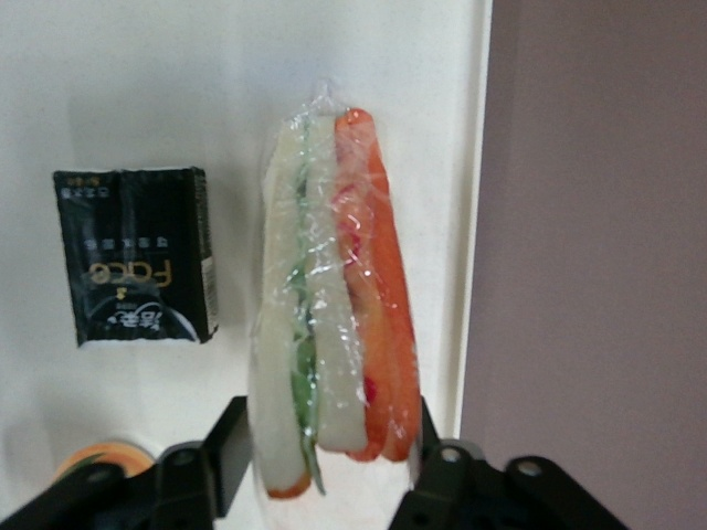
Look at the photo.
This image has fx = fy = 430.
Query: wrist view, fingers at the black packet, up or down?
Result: Up.
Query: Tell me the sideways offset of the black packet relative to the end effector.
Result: Left by 0.077 m.
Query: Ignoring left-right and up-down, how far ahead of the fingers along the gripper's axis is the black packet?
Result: 0.018 m.
